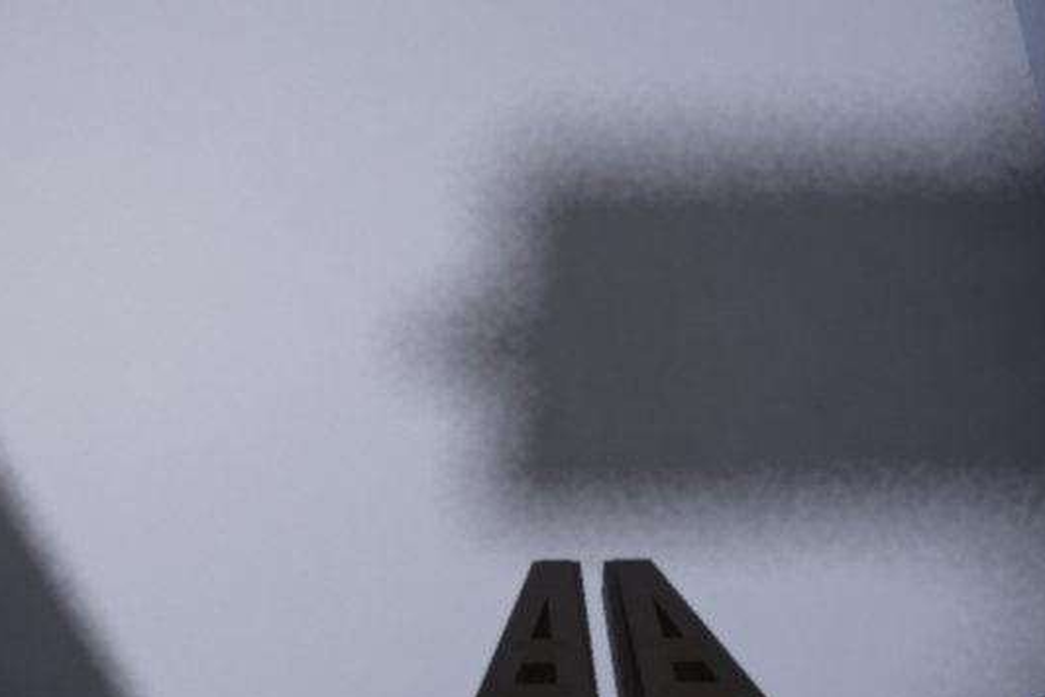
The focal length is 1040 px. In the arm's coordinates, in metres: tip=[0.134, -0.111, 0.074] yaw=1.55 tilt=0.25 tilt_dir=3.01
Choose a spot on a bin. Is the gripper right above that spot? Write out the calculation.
Bin: pixel (460, 344)
Spot straight below the gripper: (536, 381)
Offset right in the picture ≈ -0.011 m
Offset up in the picture ≈ 0.006 m
Picture right, in the arm's axes = (cos(yaw), sin(yaw)) = (cos(1.55), sin(1.55)) = (0.021, 1.000)
Picture up, in the arm's axes = (-sin(yaw), cos(yaw)) = (-1.000, 0.021)
Move = offset right × picture right + offset up × picture up = -0.011 × (0.021, 1.000) + 0.006 × (-1.000, 0.021) = (-0.006, -0.011) m
Target = tip + move = (0.134, -0.111) + (-0.006, -0.011) = (0.128, -0.122) m
Length of the move = √((-0.006)² + (-0.011)²) = 0.013 m
Lined up (within 0.02 m)? 0.013 < 0.02, so yes
